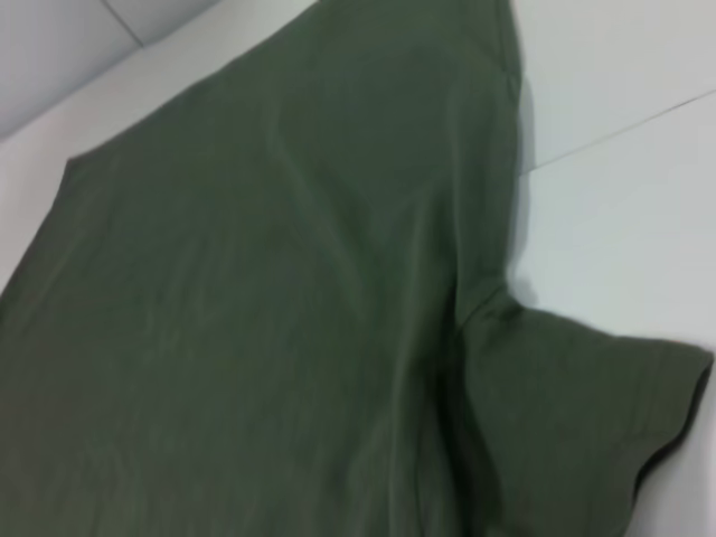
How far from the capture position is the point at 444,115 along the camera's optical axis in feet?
1.374

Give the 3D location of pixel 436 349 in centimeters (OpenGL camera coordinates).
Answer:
(3.2, -3.5, -29.9)

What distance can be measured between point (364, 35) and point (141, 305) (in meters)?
0.283

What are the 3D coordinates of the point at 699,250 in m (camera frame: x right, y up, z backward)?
(0.130, 0.008, -0.266)

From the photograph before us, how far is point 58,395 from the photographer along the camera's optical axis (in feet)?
1.535

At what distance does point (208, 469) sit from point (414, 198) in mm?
180

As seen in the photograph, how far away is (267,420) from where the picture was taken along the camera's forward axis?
0.335 meters

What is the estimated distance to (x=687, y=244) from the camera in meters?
0.269

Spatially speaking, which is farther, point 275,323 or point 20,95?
point 20,95

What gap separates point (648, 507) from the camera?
224mm

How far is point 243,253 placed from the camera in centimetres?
45.1

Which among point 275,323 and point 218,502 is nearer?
point 218,502

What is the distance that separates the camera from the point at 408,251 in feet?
1.165

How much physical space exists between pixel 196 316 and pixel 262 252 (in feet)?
0.192

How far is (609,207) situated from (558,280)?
0.137 feet

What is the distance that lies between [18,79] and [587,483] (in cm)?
103.4

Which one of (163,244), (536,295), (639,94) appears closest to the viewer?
(536,295)

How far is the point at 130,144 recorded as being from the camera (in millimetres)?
720

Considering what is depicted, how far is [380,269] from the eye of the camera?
0.359m

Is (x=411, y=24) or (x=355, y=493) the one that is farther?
(x=411, y=24)

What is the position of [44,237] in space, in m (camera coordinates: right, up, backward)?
(-0.321, 0.033, -0.685)

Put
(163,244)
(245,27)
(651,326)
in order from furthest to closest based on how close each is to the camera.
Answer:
(245,27), (163,244), (651,326)

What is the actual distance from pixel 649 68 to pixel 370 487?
0.806 ft
